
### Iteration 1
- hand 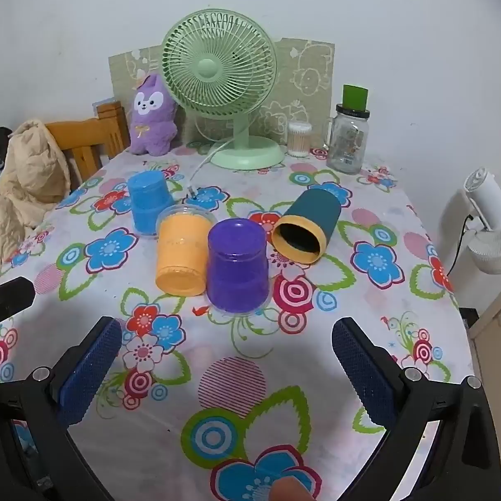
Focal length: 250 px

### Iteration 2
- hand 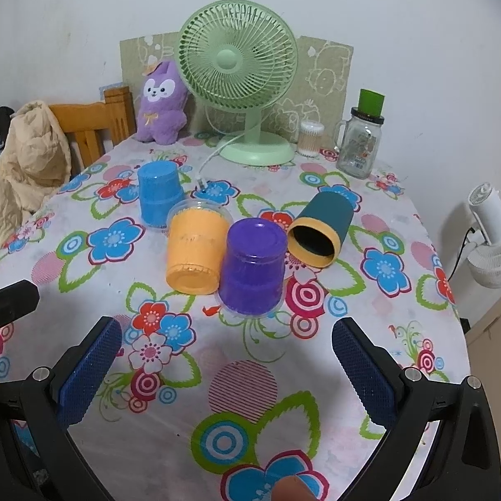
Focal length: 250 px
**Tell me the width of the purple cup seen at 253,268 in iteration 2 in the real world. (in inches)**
2.3 inches

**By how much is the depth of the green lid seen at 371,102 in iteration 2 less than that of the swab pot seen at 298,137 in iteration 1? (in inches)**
5.9 inches

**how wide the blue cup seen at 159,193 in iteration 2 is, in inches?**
2.4 inches

